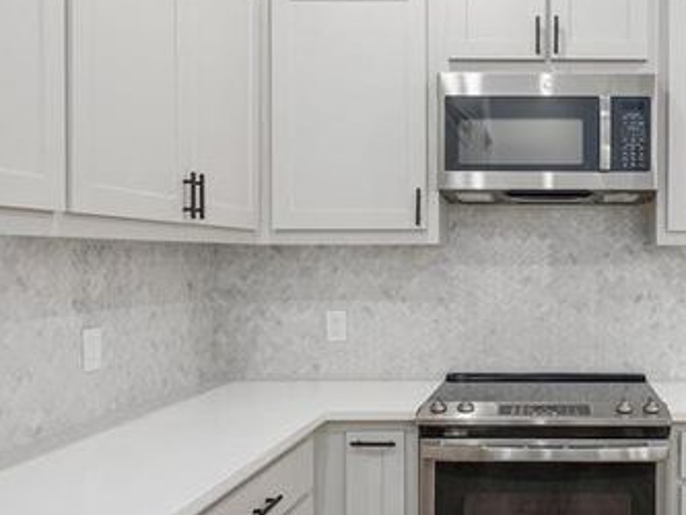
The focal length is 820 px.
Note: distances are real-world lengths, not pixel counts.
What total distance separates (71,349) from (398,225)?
1.10 metres

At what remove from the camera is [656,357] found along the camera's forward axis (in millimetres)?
3007

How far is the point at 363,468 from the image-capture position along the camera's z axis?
105 inches

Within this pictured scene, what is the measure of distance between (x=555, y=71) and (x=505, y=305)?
943mm

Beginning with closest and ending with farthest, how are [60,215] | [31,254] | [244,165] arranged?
[60,215] < [31,254] < [244,165]

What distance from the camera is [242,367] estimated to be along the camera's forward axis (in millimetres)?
3421

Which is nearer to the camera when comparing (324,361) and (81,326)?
(81,326)

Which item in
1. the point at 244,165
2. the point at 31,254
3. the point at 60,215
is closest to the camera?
the point at 60,215

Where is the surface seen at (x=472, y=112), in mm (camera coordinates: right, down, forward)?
(454, -496, 2773)

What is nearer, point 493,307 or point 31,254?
point 31,254

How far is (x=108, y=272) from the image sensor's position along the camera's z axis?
8.99 feet

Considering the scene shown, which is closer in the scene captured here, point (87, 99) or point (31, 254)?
point (87, 99)

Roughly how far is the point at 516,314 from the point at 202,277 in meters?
1.21

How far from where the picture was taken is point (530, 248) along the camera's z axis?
10.3 feet

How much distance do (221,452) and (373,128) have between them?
1335 millimetres

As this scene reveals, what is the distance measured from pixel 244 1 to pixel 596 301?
1.66 m

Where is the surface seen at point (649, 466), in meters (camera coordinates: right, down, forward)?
(0.95, 0.65, 2.40)

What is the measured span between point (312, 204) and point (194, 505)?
59.3 inches

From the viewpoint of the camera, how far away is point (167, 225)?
94.9 inches

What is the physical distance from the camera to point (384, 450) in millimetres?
2655

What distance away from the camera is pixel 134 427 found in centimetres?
252

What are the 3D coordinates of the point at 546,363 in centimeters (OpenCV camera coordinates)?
(80, 41, 310)

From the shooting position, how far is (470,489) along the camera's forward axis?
2.55 metres
